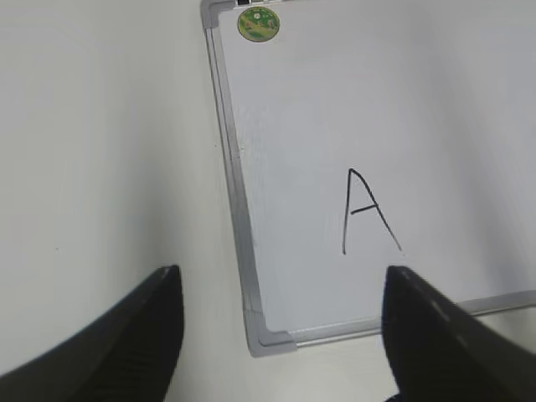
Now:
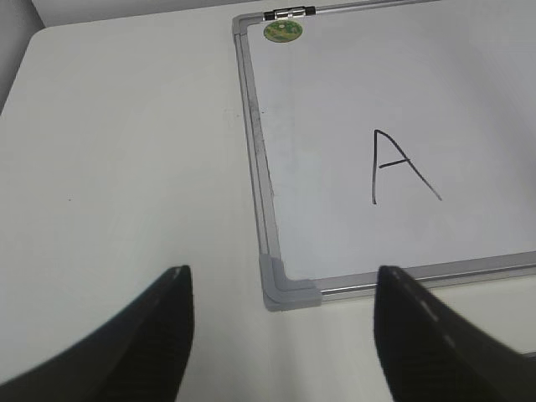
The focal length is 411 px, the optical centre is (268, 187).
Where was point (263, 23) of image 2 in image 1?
[236, 9]
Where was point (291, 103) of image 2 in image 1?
[269, 131]
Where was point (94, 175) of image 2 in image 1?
[77, 219]
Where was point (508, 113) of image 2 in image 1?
[470, 151]
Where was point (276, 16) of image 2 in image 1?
[251, 0]
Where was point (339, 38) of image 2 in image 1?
[318, 38]
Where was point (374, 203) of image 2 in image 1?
[344, 253]
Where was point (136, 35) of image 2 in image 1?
[92, 18]
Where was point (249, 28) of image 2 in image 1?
[220, 16]
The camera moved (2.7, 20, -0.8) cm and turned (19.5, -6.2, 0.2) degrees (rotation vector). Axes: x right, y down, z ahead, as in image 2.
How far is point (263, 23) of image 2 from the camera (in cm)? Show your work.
In image 1: (236, 9)
Lens distortion: small
With the camera's turn undone = (236, 9) rotated by (-19.5, 6.2, -0.2) degrees = (281, 159)
Disparity in y = 159 − 23 = 136 px
Pixels from centre = 159 − 187 = -28 px
Depth = (focal length × move down − pixels from centre × move ahead) / disparity = (411 × 20 − (-28) × (-0.8)) / 136 = (8220 − 22.4) / 136 = 8197.6 / 136 = 60.3 cm
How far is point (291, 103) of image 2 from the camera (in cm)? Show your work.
In image 1: (269, 131)
Lens distortion: small
With the camera's turn undone = (269, 131) rotated by (-19.5, 6.2, -0.2) degrees = (314, 273)
Disparity in y = 273 − 103 = 170 px
Pixels from centre = 273 − 187 = 86 px
Depth = (focal length × move down − pixels from centre × move ahead) / disparity = (411 × 20 − 86 × (-0.8)) / 170 = (8220 − (-68.8)) / 170 = 8288.8 / 170 = 48.8 cm
